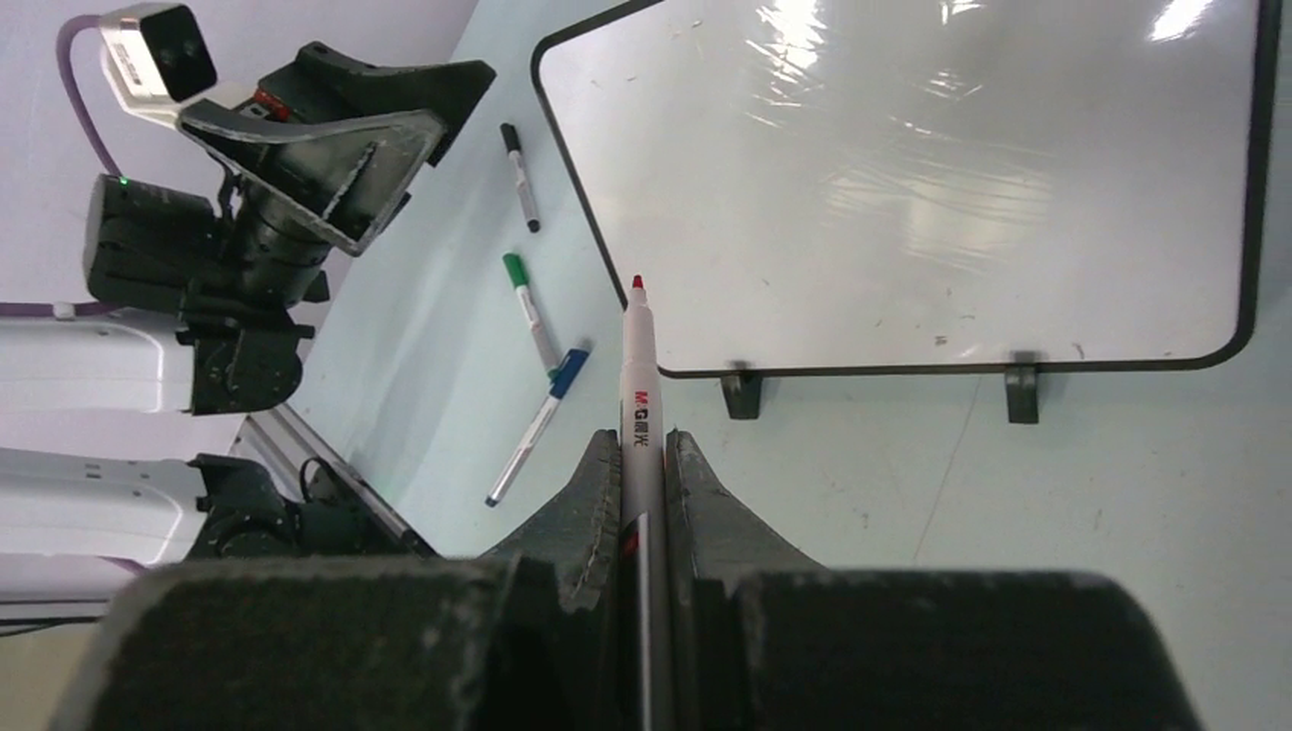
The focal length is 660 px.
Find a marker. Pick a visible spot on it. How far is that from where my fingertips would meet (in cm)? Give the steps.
Where the fingertips would meet: pixel (649, 444), depth ≈ 14.9 cm
Marker: pixel (576, 357), depth ≈ 49.8 cm
Ahead = object depth − fingertip depth = 49.8 − 14.9 = 34.9 cm
Right of the fingertips ≈ -5.6 cm
Down from the fingertips ≈ -2.6 cm
Distance = √(ahead² + right² + down²) = √(34.9² + (-5.6)² + (-2.6)²) = 35.4 cm
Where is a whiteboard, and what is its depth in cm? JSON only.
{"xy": [904, 183], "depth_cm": 29.0}
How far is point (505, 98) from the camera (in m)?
0.668
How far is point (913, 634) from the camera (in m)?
0.032
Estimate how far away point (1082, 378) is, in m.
0.311
